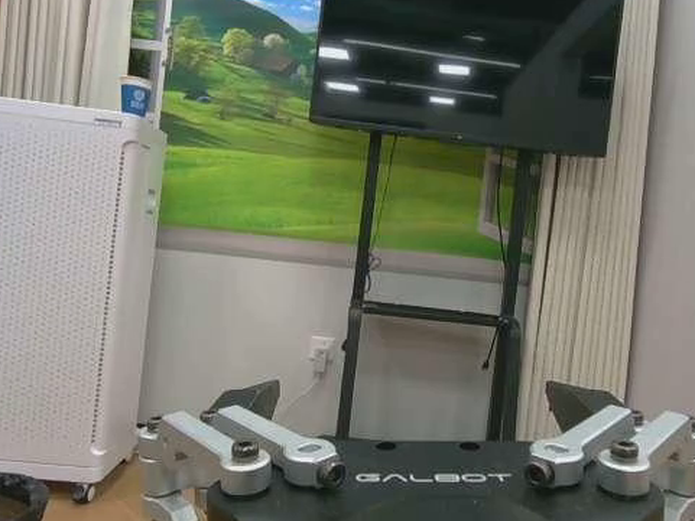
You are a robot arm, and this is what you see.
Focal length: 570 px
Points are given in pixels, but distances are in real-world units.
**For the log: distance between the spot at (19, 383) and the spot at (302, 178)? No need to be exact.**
1.1 meters

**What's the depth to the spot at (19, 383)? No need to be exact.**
1.5 meters

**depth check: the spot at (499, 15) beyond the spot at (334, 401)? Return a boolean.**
false

